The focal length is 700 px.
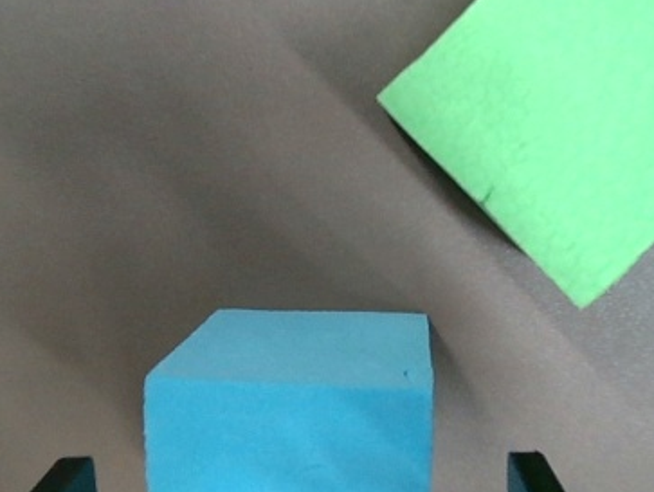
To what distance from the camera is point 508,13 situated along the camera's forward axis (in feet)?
0.417

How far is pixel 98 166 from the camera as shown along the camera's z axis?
0.202 m

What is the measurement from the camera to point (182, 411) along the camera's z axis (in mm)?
144

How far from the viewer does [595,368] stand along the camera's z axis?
0.631 ft

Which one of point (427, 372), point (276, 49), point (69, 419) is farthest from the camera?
point (69, 419)

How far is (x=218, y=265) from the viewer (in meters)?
0.201

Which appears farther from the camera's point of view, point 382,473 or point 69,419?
point 69,419

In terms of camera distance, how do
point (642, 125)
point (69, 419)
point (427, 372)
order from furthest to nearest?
point (69, 419) > point (427, 372) > point (642, 125)

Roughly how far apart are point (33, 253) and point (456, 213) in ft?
0.406

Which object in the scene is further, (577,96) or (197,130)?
(197,130)

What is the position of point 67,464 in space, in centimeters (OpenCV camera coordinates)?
(-5.3, 4.4, 14.6)

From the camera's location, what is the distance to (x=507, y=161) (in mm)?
131

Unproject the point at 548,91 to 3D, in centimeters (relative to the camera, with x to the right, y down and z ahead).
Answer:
(4.2, -2.9, 12.8)

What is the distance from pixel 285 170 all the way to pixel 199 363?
0.064m

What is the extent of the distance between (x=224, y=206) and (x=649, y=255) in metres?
0.118

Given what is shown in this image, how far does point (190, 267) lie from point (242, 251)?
0.64 inches

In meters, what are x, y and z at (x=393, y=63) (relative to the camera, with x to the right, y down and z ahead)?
(0.018, -0.050, 0.187)

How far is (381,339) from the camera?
0.173 m

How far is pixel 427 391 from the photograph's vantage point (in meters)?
0.138

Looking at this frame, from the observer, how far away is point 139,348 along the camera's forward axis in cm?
20.8

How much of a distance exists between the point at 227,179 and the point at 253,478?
0.086 meters

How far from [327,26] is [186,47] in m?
0.040

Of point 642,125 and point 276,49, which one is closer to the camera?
point 642,125
